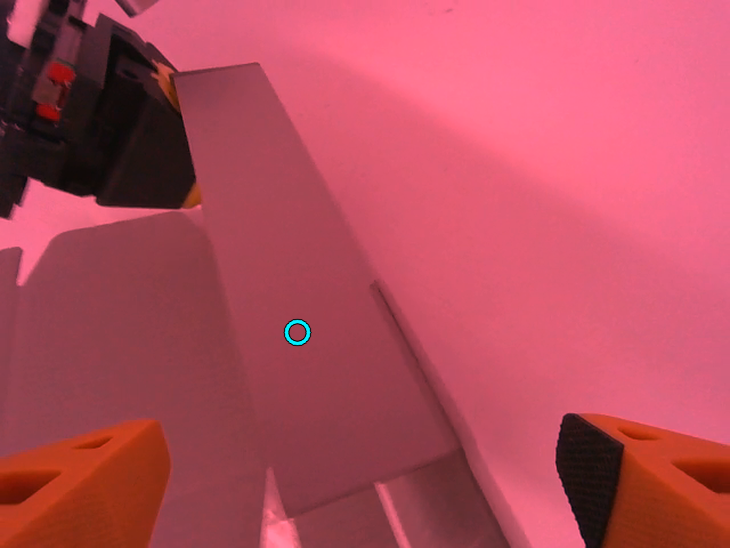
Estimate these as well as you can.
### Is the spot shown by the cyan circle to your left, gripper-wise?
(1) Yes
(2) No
(1) Yes

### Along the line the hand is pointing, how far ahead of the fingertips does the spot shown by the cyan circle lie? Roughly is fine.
1 inch

